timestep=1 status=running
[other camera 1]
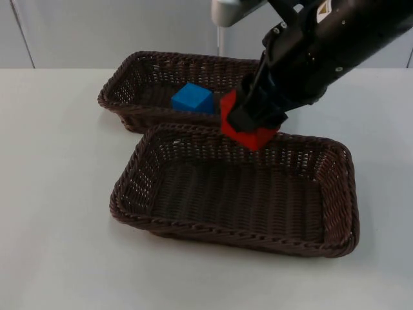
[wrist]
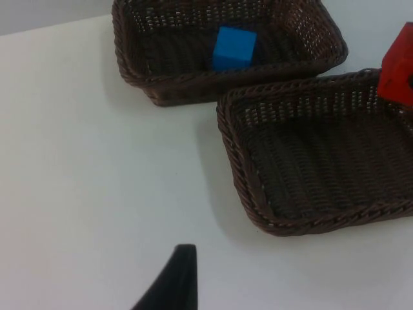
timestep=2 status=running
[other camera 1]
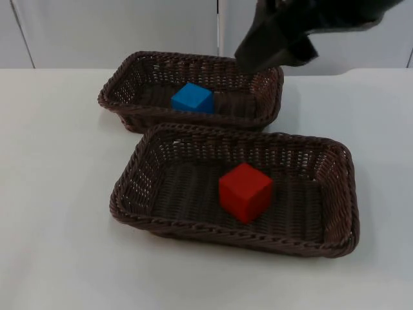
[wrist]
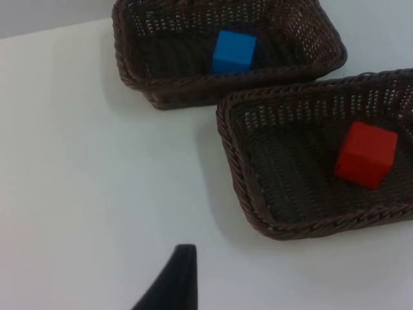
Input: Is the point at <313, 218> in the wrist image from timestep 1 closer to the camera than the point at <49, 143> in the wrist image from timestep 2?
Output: Yes.
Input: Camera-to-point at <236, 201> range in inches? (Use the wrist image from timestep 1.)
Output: 17.9
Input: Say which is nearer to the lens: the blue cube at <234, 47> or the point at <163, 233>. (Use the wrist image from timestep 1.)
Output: point at <163, 233>
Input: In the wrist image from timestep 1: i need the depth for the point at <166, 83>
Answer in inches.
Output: 18.4
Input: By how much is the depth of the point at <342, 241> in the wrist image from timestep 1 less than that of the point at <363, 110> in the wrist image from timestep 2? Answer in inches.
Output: 3.3
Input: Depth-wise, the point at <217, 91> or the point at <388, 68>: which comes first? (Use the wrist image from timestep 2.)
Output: point at <217, 91>
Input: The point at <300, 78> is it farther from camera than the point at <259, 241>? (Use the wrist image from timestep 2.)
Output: Yes.
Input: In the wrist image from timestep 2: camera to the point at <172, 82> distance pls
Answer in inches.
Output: 18.5
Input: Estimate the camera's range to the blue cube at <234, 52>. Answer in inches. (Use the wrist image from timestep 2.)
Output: 20.0
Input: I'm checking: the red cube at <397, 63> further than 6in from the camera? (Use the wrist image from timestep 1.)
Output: Yes.
